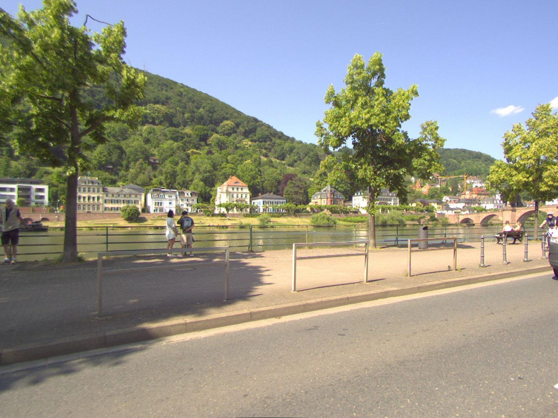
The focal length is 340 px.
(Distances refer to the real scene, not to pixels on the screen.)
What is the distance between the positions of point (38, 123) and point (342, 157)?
38.7ft

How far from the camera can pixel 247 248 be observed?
1423 centimetres

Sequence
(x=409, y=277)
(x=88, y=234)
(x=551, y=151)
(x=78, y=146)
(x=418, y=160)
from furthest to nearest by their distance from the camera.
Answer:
(x=551, y=151) → (x=418, y=160) → (x=88, y=234) → (x=78, y=146) → (x=409, y=277)

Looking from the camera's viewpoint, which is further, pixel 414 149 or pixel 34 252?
pixel 414 149

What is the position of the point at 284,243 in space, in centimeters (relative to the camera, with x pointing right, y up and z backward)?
(25, -142, -1477)

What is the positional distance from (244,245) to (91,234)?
5561 mm

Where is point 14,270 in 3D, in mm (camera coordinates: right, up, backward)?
(-6775, -1525, -8625)

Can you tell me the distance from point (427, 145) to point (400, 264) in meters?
7.35

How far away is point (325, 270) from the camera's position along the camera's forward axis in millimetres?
9067

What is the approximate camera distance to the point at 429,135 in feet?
46.3

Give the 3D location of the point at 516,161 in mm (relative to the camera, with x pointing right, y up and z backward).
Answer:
(13589, 2635, -20037)

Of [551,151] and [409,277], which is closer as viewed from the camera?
[409,277]

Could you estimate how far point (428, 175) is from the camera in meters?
16.3

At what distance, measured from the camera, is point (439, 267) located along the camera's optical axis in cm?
983

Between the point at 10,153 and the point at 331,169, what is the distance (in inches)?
490

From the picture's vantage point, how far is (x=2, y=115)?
9.99 m

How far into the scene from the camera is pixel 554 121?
19859 mm

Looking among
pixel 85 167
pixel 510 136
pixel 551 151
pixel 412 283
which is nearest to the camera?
pixel 412 283

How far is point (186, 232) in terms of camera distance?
12.2 m

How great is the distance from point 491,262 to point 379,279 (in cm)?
540

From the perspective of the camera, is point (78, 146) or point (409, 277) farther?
point (78, 146)

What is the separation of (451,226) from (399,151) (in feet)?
23.5

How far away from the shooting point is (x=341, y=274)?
848cm
